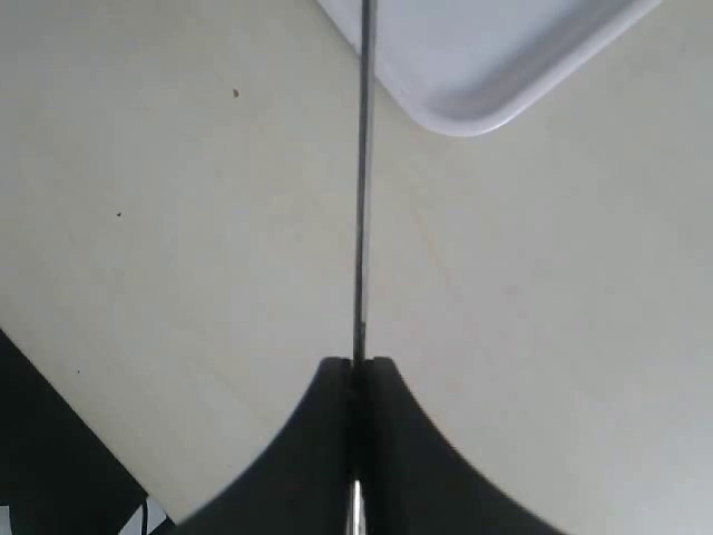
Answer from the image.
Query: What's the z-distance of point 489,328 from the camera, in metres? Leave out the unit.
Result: 0.246
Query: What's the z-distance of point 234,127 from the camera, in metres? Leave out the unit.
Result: 0.243
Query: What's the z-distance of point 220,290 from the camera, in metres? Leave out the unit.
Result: 0.257
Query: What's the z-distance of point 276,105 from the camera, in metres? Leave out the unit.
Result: 0.239
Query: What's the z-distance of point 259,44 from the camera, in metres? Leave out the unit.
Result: 0.236
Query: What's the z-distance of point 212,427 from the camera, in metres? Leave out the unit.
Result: 0.270
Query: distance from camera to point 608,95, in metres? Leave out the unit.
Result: 0.224
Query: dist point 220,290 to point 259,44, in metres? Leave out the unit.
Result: 0.111
